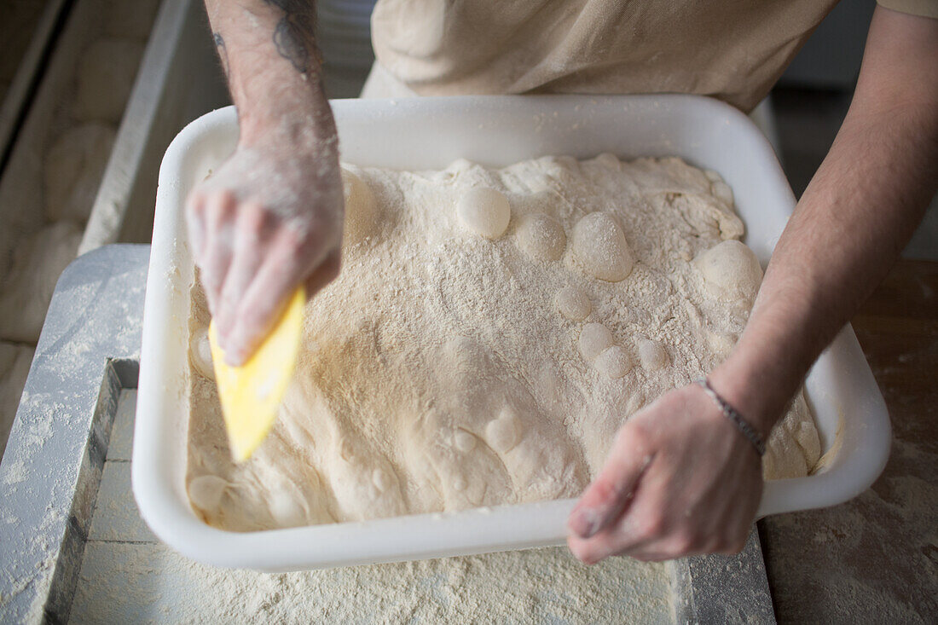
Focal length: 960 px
real length of the beaded bracelet (mm)? Tell me briefly.

Roughly 66 millimeters at its longest.

I need the width of the yeast dough seen at column 491, row 342. Measure in mm. Answer in a sentence.

It measures about 280 millimeters.

What distance separates the yeast dough seen at column 491, row 342 from the camera (mm)? Answer in a sentence.

The yeast dough seen at column 491, row 342 sits about 752 millimeters away.

The yellow dough scraper length (mm)? Answer in a sentence.

It's about 113 millimeters long.

